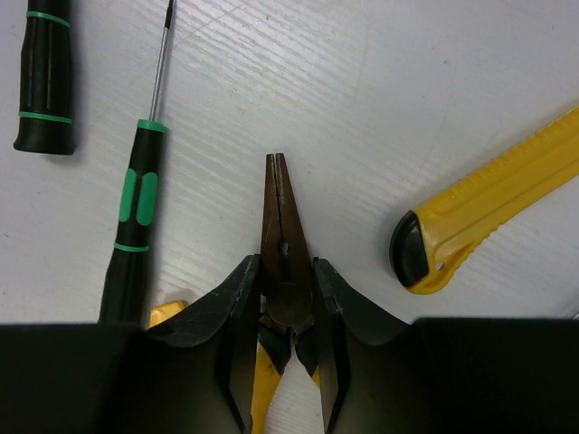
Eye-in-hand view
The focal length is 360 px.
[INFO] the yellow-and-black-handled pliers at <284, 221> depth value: 13.9 cm.
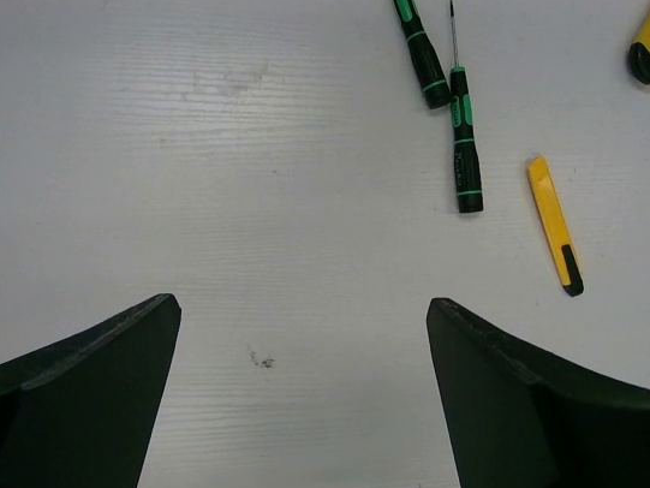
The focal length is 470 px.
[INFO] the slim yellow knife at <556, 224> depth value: 32.6 cm.
